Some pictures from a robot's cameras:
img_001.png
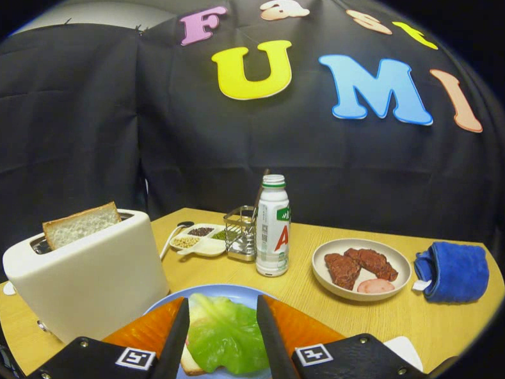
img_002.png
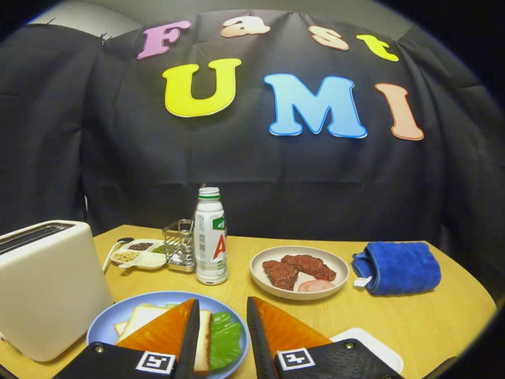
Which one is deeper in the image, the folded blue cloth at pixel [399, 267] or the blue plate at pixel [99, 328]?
the folded blue cloth
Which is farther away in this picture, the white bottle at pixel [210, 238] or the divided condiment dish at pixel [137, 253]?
the divided condiment dish
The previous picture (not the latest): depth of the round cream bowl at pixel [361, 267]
roughly 33.1 cm
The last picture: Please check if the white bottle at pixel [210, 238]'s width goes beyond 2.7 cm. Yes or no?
yes
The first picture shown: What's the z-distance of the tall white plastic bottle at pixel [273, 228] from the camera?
roughly 34.7 cm
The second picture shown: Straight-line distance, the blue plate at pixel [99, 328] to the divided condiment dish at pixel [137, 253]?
roughly 31.0 cm
